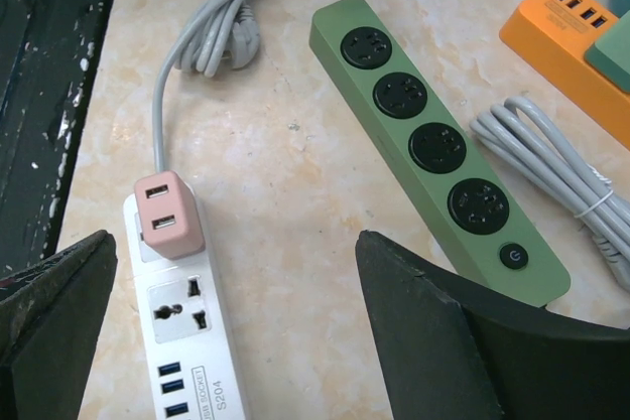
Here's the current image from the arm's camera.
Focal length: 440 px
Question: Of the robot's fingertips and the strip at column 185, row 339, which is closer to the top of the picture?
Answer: the robot's fingertips

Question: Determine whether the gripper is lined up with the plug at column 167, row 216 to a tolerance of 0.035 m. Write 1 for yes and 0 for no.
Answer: 0

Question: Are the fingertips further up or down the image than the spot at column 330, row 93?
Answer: down

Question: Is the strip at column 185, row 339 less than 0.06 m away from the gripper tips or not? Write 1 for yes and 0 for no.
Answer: 0

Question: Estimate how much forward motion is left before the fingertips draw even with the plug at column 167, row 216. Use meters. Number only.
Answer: 0.055

